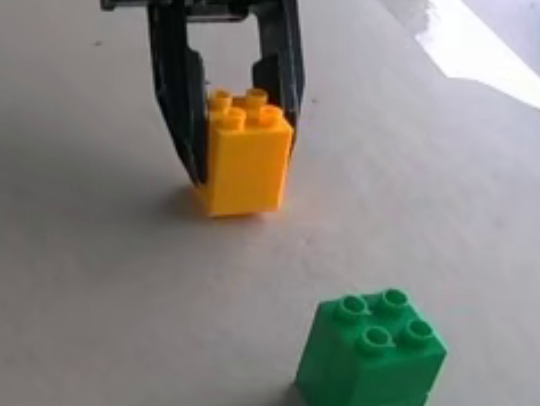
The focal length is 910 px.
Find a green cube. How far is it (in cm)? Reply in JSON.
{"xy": [370, 368], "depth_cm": 25.8}
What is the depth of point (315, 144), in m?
0.401
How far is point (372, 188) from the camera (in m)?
0.382
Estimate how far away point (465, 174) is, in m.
0.402
